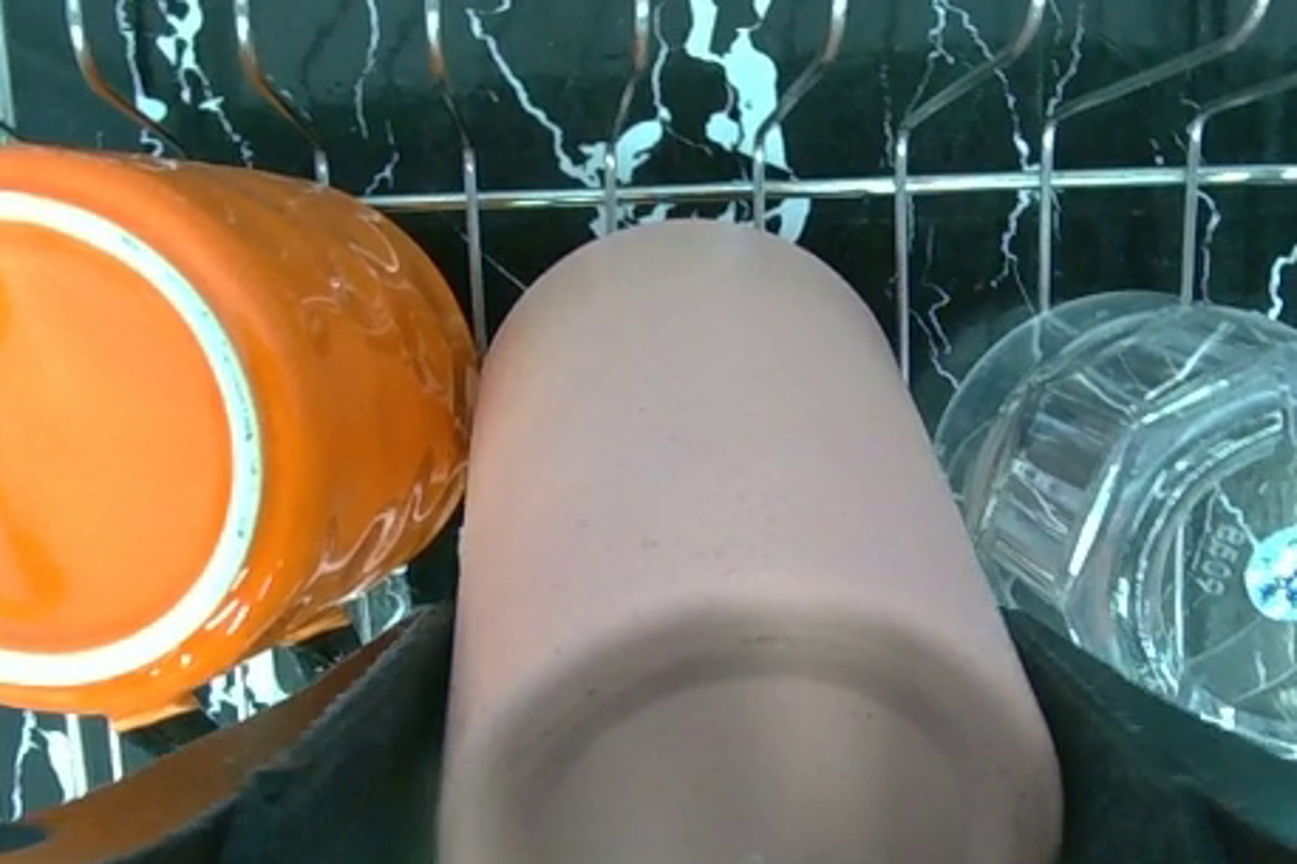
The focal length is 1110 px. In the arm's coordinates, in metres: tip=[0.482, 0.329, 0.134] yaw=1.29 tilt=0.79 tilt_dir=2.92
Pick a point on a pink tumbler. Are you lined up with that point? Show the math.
Pink tumbler: at (754, 771)
Going straight down, the gripper lands at: (722, 638)
Gap right in the picture: about 0.007 m
Gap up in the picture: about -0.002 m
Picture right, in the arm's axes = (cos(yaw), sin(yaw)) = (cos(1.29), sin(1.29)) = (0.277, 0.961)
Picture up, in the arm's axes = (-sin(yaw), cos(yaw)) = (-0.961, 0.277)
Move = gap right * picture right + gap up * picture up = 0.007 * (0.277, 0.961) + (-0.002) * (-0.961, 0.277) = (0.004, 0.006) m
New position = tip + move = (0.482, 0.329) + (0.004, 0.006) = (0.486, 0.335) m
Length of the move = sqrt(0.004^2 + 0.006^2) = 0.007 m
Lined up (within 0.02 m)? 0.007 < 0.02, so yes
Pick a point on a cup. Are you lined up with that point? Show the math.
Cup: at (143, 403)
Going straight down, the gripper lands at: (722, 638)
Gap right in the picture: about -0.080 m
Gap up in the picture: about 0.032 m
Picture right, in the arm's axes = (cos(yaw), sin(yaw)) = (cos(1.29), sin(1.29)) = (0.277, 0.961)
Picture up, in the arm's axes = (-sin(yaw), cos(yaw)) = (-0.961, 0.277)
Move = gap right * picture right + gap up * picture up = -0.080 * (0.277, 0.961) + 0.032 * (-0.961, 0.277) = (-0.053, -0.068) m
New position = tip + move = (0.482, 0.329) + (-0.053, -0.068) = (0.429, 0.261) m
Length of the move = sqrt((-0.053)^2 + (-0.068)^2) = 0.086 m
Lined up (within 0.02 m)? 0.086 >= 0.02, so no
